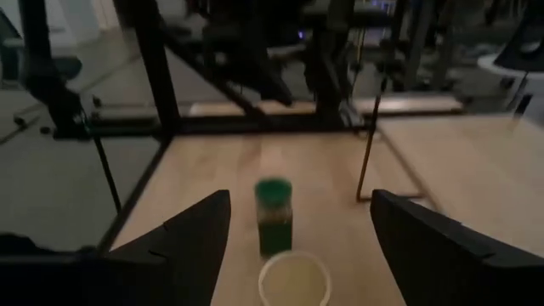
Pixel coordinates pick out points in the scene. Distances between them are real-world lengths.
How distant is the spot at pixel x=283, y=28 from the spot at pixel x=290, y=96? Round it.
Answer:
Close to 9 cm.
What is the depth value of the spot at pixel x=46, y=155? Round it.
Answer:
Looks like 208 cm.
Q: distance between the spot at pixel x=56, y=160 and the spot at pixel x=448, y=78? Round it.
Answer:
approx 354 cm
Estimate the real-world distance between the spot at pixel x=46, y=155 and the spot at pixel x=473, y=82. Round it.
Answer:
About 395 cm.
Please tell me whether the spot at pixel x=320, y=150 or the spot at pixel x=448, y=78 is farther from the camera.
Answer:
I think the spot at pixel x=448, y=78.
